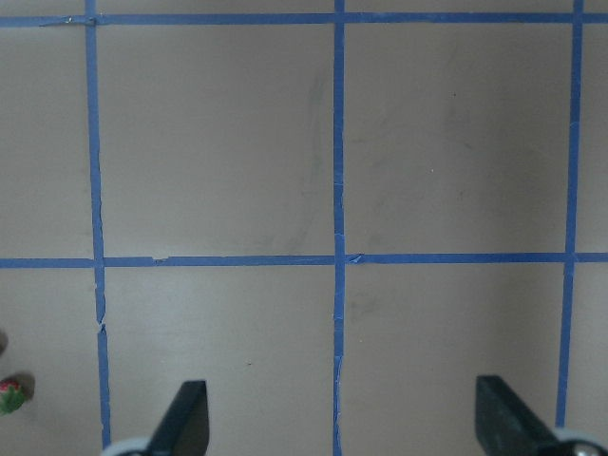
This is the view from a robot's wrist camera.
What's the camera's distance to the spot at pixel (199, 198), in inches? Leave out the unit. 17.4
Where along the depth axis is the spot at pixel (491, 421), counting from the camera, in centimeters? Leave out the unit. 13.3
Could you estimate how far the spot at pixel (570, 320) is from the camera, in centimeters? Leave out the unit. 45.9
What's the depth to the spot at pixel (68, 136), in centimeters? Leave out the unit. 43.3
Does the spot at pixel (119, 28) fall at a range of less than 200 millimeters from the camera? no
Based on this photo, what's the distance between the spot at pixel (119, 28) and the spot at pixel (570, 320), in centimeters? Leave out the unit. 54.1
